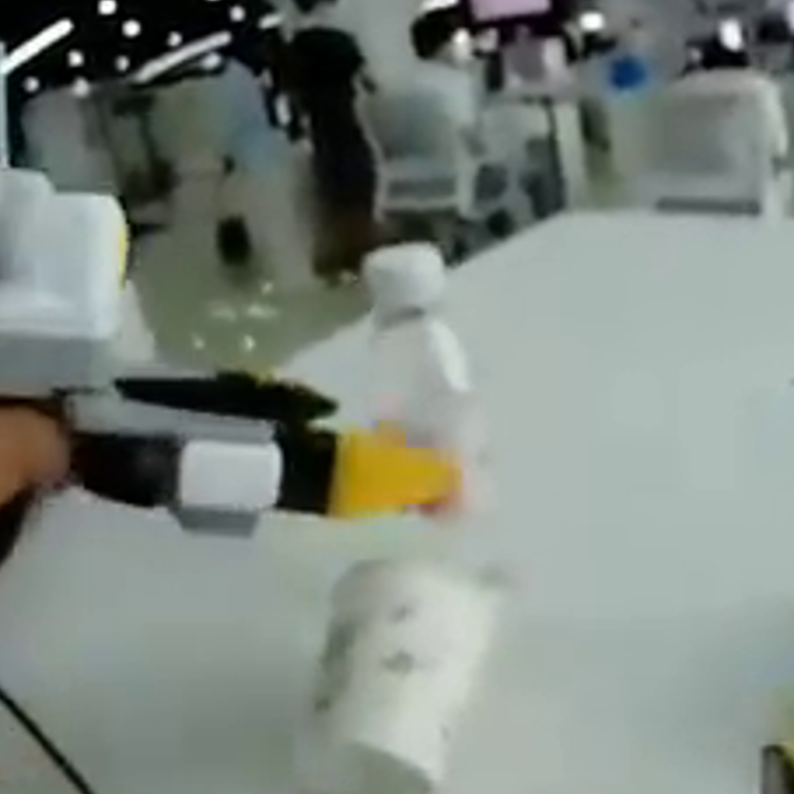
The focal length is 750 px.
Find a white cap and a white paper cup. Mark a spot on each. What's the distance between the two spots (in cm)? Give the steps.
White cap: at (407, 271), depth ~ 29.9 cm
White paper cup: at (407, 620), depth ~ 27.3 cm
Gap across the image ~ 13.7 cm
Depth gap = 29.9 - 27.3 = 2.6 cm
Straight-line distance = sqrt(gap across the image**2 + depth gap**2) = sqrt(13.7**2 + 2.6**2) = 13.9 cm
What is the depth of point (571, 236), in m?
1.033
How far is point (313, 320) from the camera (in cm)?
375.9
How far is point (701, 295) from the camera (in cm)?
70.8
